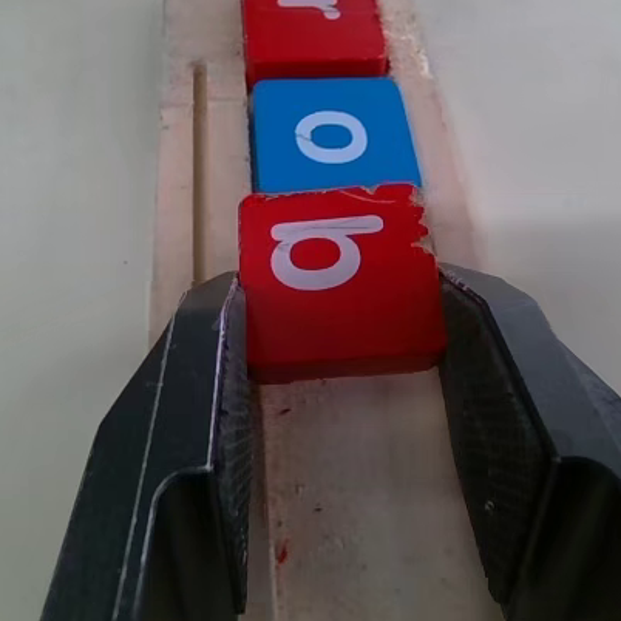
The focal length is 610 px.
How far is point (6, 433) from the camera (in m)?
0.10
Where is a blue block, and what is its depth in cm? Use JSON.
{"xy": [326, 133], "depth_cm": 12.0}
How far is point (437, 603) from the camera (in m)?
0.08
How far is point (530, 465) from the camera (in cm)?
6.2
